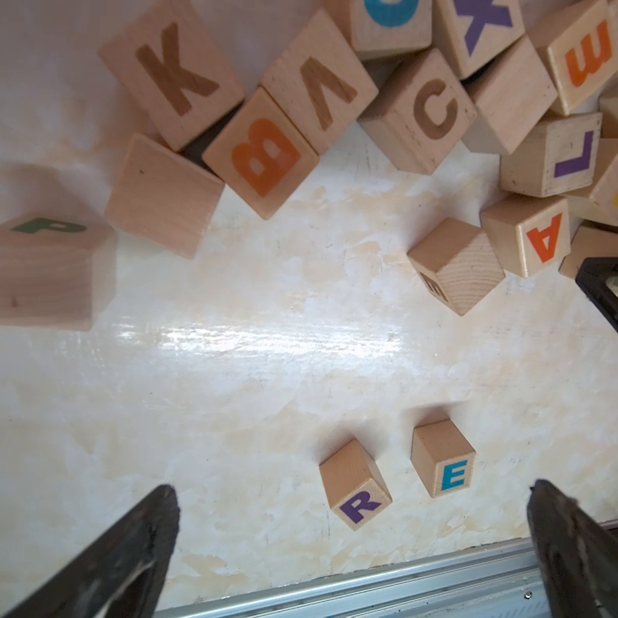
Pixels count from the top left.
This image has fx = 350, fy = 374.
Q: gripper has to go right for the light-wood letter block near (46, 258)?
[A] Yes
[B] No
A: [B]
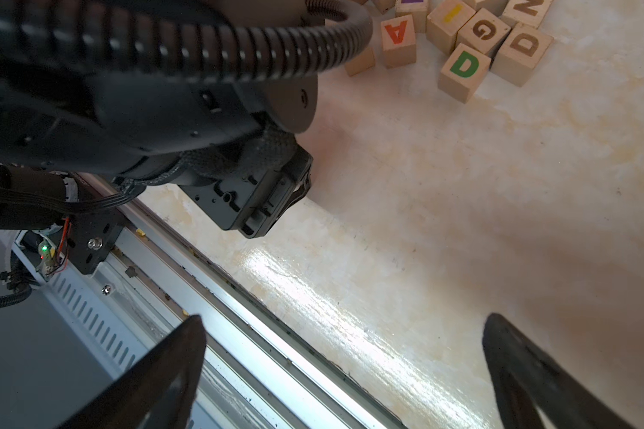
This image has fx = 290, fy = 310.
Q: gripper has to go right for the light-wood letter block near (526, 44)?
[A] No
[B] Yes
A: [B]
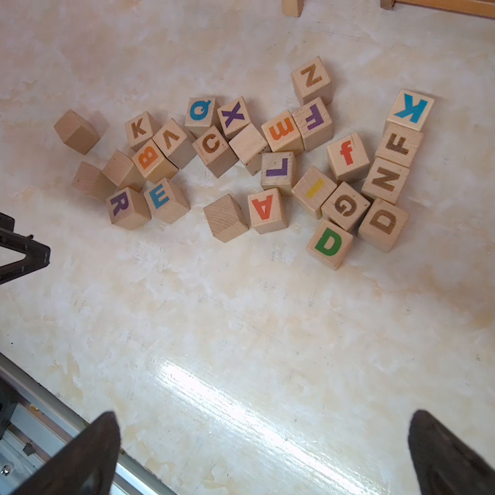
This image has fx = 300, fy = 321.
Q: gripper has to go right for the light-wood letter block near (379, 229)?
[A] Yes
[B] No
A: [A]
